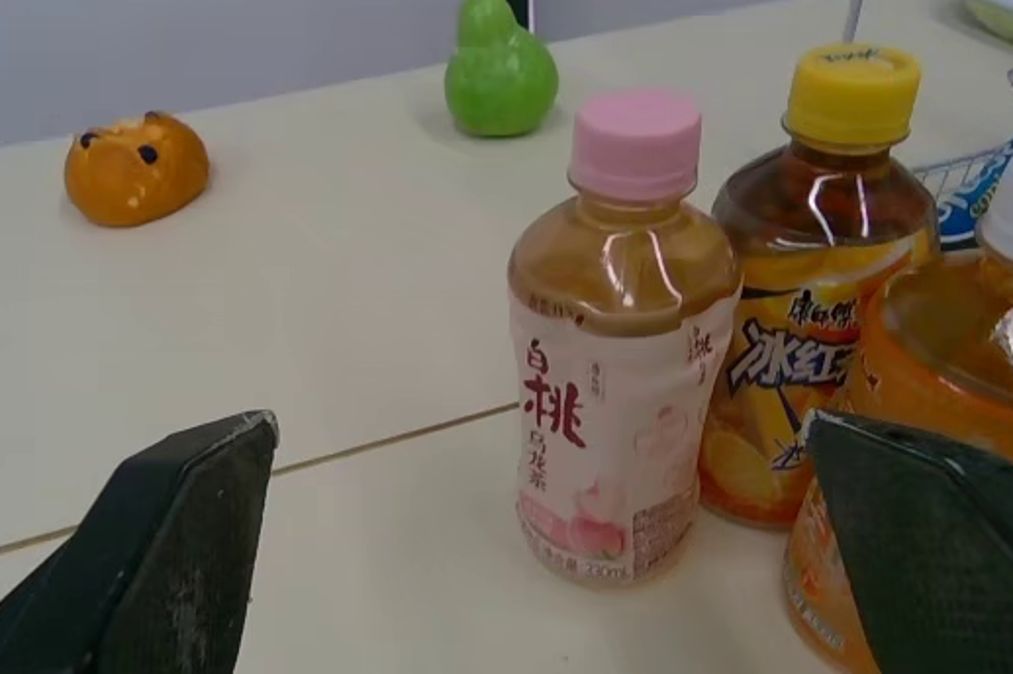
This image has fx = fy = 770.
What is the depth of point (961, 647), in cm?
7.1
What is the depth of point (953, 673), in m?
0.07
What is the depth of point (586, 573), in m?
0.25
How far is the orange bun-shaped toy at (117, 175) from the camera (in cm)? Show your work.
Actual size: about 8.3 cm
Edge pixels: (67, 191), (204, 150)
Apparent size = sqrt((204 - 67)^2 + (191 - 150)^2) = 143 px
Distance from the camera = focal length * actual size / apparent size = 770 * 8.3 / 143 = 44.7 cm
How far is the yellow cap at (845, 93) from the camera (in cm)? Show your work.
Actual size: about 2.9 cm
Edge pixels: (792, 84), (912, 105)
Apparent size = sqrt((912 - 792)^2 + (105 - 84)^2) = 122 px
Distance from the camera = focal length * actual size / apparent size = 770 * 2.9 / 122 = 18.3 cm
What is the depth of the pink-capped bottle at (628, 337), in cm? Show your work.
Actual size: about 5.6 cm
Edge pixels: (515, 342), (730, 333)
Apparent size = sqrt((730 - 515)^2 + (342 - 333)^2) = 215 px
Distance from the camera = focal length * actual size / apparent size = 770 * 5.6 / 215 = 20.1 cm
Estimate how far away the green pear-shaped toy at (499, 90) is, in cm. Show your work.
Actual size: about 7.2 cm
Edge pixels: (489, 135), (515, 21)
Apparent size = sqrt((515 - 489)^2 + (135 - 21)^2) = 117 px
Distance from the camera = focal length * actual size / apparent size = 770 * 7.2 / 117 = 47.4 cm
